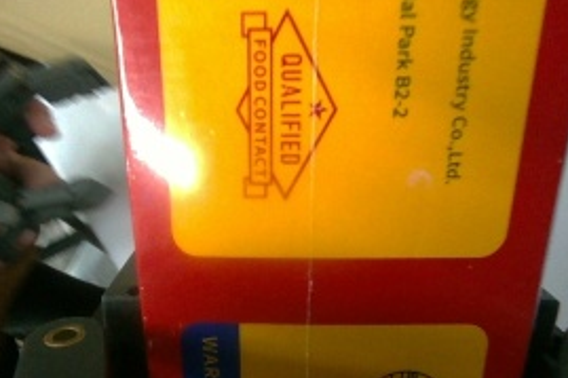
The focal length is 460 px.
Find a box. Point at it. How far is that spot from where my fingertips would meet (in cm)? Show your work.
Where the fingertips would meet: pixel (297, 260), depth ≈ 11.2 cm
Box: pixel (343, 193), depth ≈ 6.1 cm
Forward = object depth - fingertip depth = 6.1 - 11.2 = -5.1 cm
Right of the fingertips ≈ 0.2 cm
Down from the fingertips ≈ -1.2 cm
Distance = √(forward² + right² + down²) = √((-5.1)² + 0.2² + (-1.2)²) = 5.2 cm
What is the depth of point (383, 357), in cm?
6.9
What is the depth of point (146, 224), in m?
0.064
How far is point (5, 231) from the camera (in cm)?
24.4
